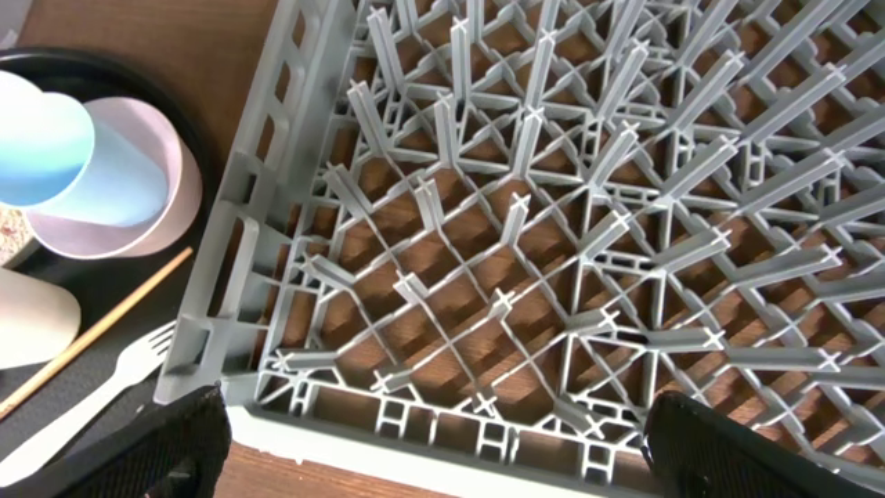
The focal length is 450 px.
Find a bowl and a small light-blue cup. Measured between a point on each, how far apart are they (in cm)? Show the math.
Bowl: at (75, 240), depth ≈ 32.7 cm
Small light-blue cup: at (62, 163), depth ≈ 32.8 cm
Gap across the image ≈ 5.7 cm
Depth gap = 32.8 - 32.7 = 0.1 cm
Total distance = sqrt(gap across the image^2 + depth gap^2) = sqrt(5.7^2 + 0.1^2) = 5.7 cm
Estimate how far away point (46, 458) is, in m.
0.319
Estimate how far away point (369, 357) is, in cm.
32.4
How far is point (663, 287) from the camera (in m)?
0.309
